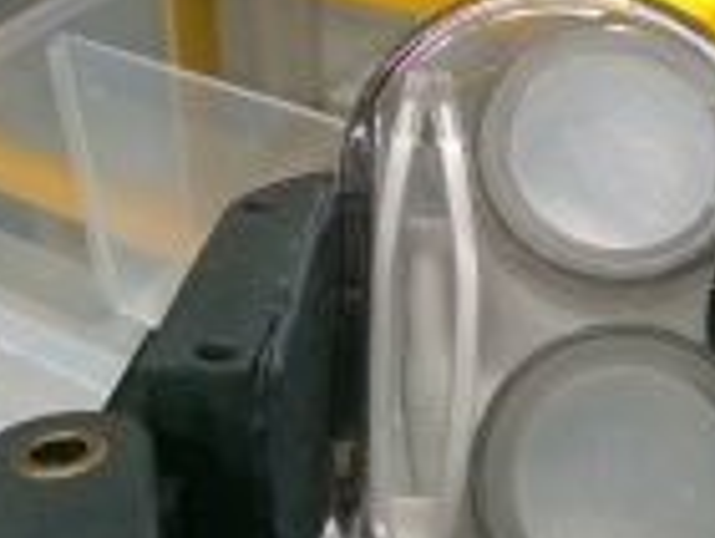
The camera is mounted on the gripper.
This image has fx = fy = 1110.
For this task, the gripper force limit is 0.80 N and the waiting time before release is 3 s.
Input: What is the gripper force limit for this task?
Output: 0.80 N
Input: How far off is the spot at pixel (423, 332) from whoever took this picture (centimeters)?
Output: 9.4 centimetres
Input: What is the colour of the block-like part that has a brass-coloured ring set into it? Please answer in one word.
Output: Black
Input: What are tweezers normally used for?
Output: Tweezers are normally used for gripping and picking up small objects.
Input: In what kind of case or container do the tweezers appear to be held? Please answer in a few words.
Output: A clear, transparent case
